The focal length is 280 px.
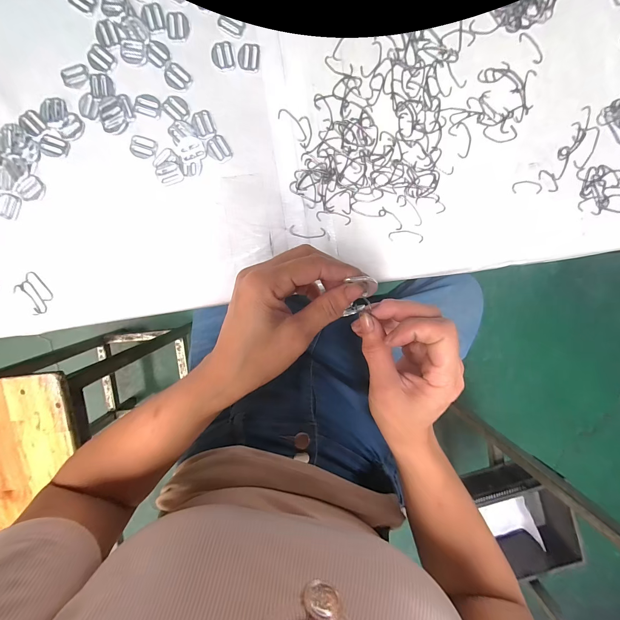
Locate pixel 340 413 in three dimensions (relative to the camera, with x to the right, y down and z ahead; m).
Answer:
(0.037, 0.125, 0.338)

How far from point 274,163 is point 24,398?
60.3cm

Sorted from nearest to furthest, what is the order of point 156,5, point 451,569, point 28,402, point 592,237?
point 451,569, point 156,5, point 592,237, point 28,402

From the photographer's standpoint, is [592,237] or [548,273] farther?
[548,273]

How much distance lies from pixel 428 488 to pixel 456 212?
287 mm

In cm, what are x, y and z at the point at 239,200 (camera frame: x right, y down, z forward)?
(-8.1, -12.5, 31.9)

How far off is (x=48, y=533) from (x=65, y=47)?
1.490ft

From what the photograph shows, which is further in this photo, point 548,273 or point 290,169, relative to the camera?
point 548,273

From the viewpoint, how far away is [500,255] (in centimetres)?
33.7

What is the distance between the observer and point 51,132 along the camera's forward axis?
0.309m

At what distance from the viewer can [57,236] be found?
318 millimetres

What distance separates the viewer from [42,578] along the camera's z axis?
162 mm

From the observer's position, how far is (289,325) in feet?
0.585

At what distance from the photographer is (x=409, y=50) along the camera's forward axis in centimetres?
30.8

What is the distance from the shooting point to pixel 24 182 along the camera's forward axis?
31.2cm

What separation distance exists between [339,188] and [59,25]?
346 mm

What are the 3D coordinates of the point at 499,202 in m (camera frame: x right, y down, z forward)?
(0.221, -0.126, 0.327)

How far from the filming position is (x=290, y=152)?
1.030 ft

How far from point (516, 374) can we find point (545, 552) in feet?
1.988

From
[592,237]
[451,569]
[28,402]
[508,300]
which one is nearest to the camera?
[451,569]

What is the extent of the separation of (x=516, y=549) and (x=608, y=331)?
1.016 metres

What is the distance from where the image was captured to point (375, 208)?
323 mm

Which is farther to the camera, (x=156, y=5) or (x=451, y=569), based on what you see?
(x=156, y=5)
